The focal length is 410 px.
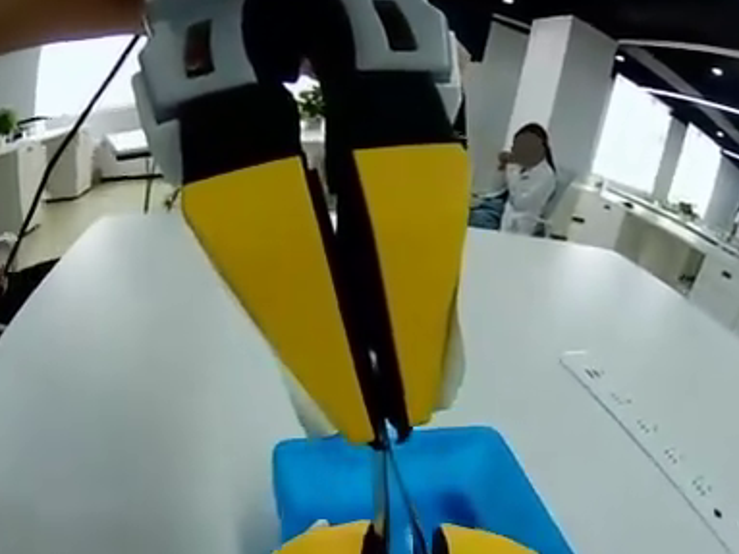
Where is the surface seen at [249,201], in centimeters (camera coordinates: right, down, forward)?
(-2.0, -1.3, 6.5)

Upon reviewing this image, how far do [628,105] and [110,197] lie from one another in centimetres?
574.2

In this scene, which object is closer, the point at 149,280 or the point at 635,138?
the point at 149,280

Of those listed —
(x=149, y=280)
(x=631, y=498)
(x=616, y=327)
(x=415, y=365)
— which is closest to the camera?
(x=415, y=365)

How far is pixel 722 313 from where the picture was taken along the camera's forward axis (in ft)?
5.731

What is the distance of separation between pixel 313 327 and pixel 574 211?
12.169 ft

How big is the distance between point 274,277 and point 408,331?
0.075ft

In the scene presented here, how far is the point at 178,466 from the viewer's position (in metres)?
0.207

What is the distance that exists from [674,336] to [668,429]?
0.299 meters

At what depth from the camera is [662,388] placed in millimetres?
365

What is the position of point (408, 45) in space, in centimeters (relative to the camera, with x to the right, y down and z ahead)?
(0.7, -5.3, 8.3)

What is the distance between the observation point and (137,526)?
0.534ft

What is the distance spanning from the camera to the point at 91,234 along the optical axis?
524 mm

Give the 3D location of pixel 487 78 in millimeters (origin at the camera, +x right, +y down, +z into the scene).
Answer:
(1218, -2242, 4014)

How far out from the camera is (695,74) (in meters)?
3.151

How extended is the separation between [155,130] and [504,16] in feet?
16.525

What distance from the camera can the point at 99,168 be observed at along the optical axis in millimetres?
3628

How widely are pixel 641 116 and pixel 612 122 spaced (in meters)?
0.569

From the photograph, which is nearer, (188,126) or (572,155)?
(188,126)

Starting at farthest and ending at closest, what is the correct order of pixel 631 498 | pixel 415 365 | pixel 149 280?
pixel 149 280
pixel 631 498
pixel 415 365

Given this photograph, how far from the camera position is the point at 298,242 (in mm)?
64

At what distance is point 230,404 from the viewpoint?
0.867 ft

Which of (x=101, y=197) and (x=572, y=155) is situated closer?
(x=101, y=197)
